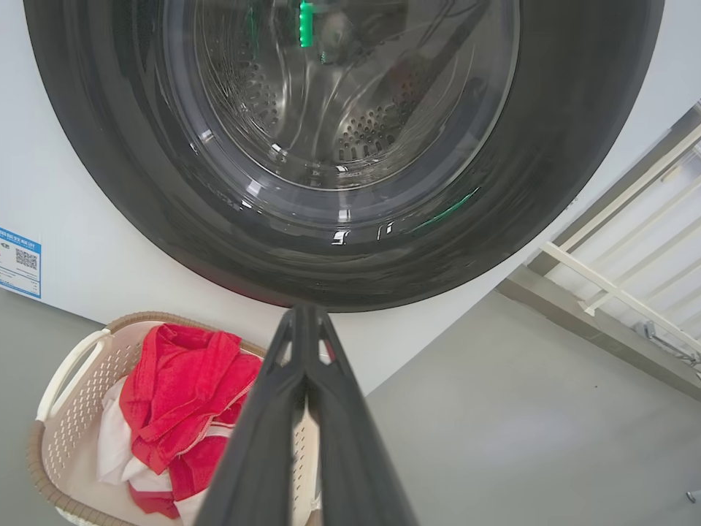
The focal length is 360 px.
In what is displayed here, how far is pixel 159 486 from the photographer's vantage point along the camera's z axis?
1.250 feet

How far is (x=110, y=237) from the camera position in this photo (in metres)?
0.39

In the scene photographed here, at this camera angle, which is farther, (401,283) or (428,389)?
(428,389)

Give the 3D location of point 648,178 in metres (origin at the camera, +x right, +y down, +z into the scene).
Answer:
(1.072, -0.304, 1.346)

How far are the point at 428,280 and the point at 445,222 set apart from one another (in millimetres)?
68

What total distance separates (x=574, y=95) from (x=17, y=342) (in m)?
0.67

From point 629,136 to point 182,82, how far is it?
0.42 metres

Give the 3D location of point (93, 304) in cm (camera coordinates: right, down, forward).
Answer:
(-35.2, 5.6, 44.9)

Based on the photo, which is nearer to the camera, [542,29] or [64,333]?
[542,29]

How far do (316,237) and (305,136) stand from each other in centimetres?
11.2

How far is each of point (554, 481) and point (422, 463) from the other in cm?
46.9

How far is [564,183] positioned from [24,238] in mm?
589

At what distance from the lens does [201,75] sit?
327 millimetres

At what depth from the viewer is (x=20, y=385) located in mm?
376

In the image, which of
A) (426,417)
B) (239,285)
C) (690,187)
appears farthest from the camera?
(690,187)

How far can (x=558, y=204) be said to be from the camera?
1.149 ft

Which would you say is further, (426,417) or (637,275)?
(637,275)

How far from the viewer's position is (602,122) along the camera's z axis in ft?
1.03

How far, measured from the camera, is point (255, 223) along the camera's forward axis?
0.41 metres

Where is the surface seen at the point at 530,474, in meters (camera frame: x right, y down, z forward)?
(0.439, 0.516, 0.861)

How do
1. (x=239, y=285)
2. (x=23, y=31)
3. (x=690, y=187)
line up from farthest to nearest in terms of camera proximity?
(x=690, y=187), (x=239, y=285), (x=23, y=31)

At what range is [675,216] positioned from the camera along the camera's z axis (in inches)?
56.52

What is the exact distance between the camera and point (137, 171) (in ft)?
1.13
